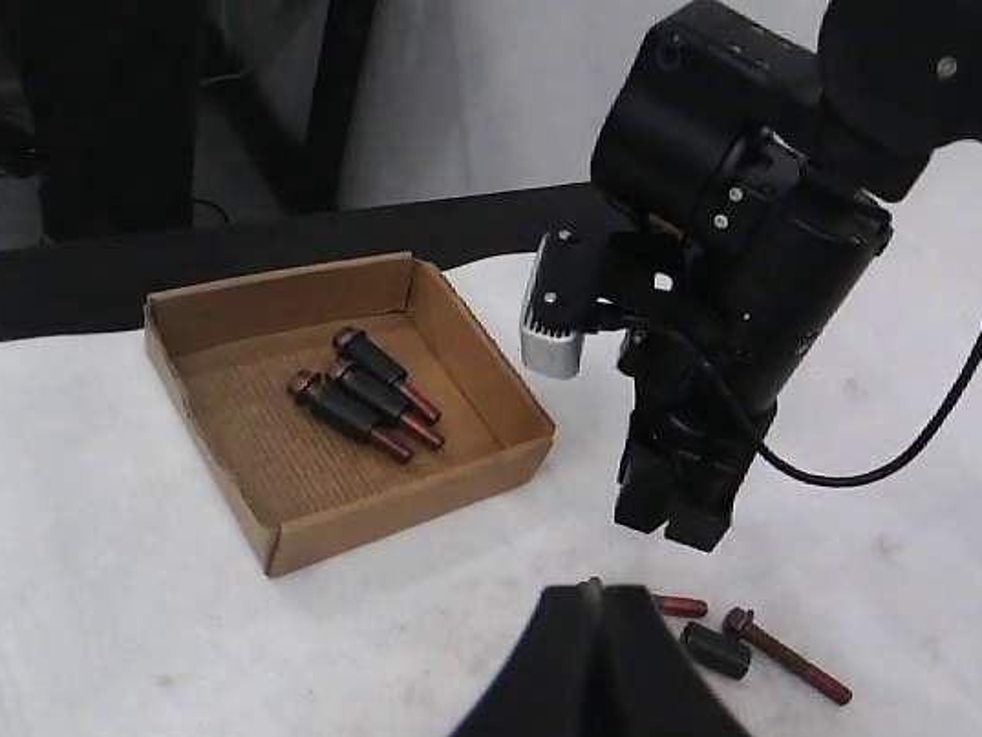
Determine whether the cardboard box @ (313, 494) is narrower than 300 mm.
yes
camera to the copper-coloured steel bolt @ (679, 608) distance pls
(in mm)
471 mm
